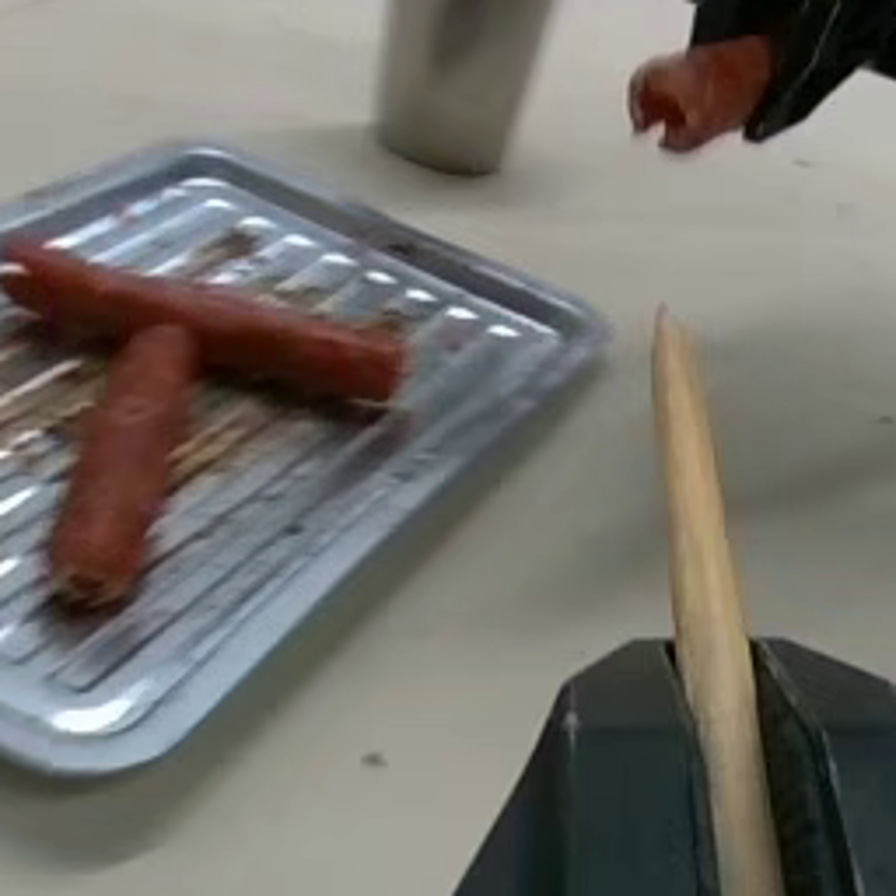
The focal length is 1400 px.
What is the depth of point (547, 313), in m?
0.383
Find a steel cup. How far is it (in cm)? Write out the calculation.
Pixel: (463, 8)
Edges: (385, 11), (545, 25)
Size in the image = sqrt((545 - 385)^2 + (25 - 11)^2) = 161 px
Actual size: about 5.4 cm
Depth = focal length * actual size / size in the image = 1400 * 5.4 / 161 = 47.0 cm
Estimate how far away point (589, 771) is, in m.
0.074
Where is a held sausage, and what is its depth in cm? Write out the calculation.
Pixel: (701, 92)
Edges: (691, 47), (716, 138)
Size in the image = sqrt((716 - 691)^2 + (138 - 47)^2) = 94 px
Actual size: about 2.1 cm
Depth = focal length * actual size / size in the image = 1400 * 2.1 / 94 = 31.3 cm
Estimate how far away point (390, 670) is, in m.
0.257
